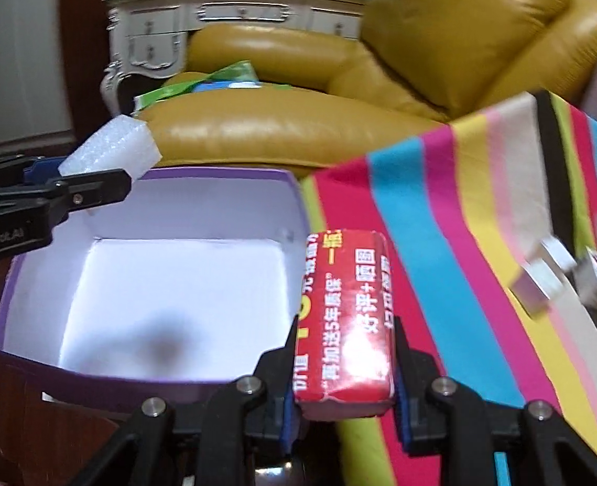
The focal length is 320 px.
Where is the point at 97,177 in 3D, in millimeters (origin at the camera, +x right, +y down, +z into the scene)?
(-98, -31, 132)

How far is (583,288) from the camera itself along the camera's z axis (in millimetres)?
279

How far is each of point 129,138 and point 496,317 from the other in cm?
31.7

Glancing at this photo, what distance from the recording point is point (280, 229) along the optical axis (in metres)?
0.416

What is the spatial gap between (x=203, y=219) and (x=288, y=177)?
125 mm

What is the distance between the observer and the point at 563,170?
31.2 cm

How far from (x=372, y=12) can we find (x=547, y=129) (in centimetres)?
69.9

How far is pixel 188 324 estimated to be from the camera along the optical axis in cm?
33.2

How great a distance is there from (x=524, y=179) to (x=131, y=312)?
50.1 centimetres

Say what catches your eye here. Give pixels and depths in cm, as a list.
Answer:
- striped cloth (448, 255): 29.8 cm
- red carton (344, 317): 9.1 cm

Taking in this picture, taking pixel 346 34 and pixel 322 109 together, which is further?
pixel 346 34

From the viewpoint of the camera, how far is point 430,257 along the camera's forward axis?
0.294 meters

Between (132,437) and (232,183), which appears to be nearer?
(132,437)

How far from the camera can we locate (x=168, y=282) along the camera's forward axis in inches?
14.44

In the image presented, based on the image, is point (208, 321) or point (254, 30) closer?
point (208, 321)

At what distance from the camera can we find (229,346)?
1.043 feet

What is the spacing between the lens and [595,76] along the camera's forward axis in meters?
0.299

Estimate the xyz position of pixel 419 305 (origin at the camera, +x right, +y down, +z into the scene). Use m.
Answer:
(0.101, 0.053, 0.256)
